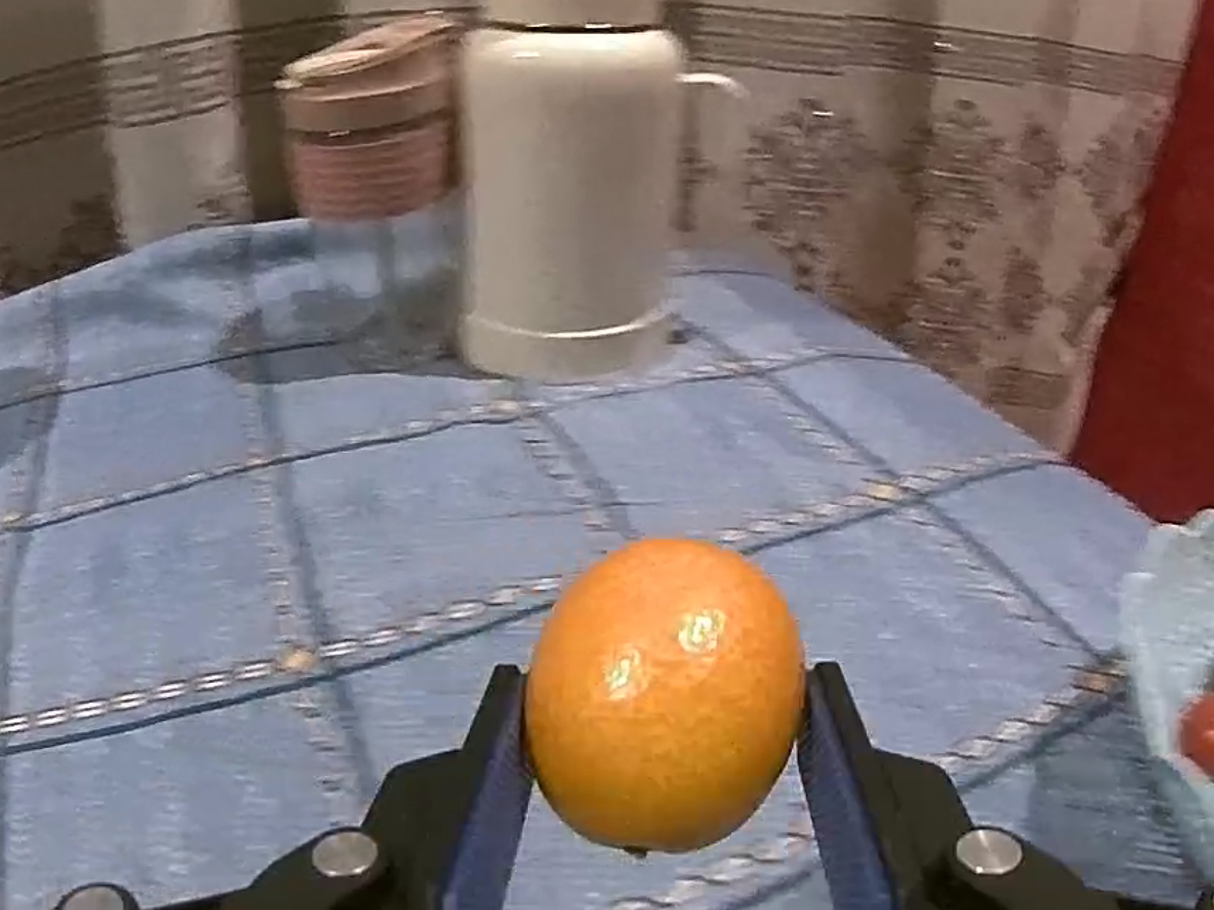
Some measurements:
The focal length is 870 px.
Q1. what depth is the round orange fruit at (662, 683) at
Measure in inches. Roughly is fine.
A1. Approx. 4in

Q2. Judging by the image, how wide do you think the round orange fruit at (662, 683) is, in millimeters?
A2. Approx. 36mm

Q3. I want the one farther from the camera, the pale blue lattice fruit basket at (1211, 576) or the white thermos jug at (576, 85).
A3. The white thermos jug

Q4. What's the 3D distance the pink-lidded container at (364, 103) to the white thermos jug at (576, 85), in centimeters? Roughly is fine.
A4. Approx. 10cm

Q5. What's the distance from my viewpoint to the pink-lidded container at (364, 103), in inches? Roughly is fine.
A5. Approx. 14in

